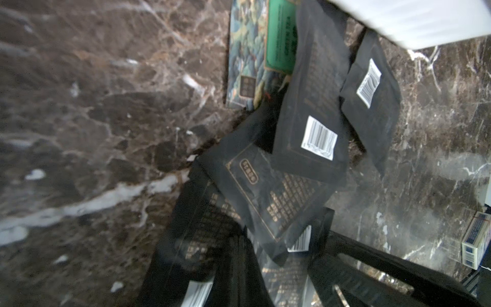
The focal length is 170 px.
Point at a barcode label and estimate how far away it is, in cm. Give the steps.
Position in the image: (319, 140)
Edge pixels: (314, 153), (325, 126)
Apparent size = √((325 - 314)² + (153 - 126)²) = 29 px
Real size ≈ 1.6 cm
Distance = focal length × real size / apparent size = 170 × 1.6 / 29 = 9.4 cm
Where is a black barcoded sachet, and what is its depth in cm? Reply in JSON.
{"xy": [370, 93], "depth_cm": 12.5}
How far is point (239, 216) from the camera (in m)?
0.088
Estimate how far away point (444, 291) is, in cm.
8.8
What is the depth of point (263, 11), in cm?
8.5
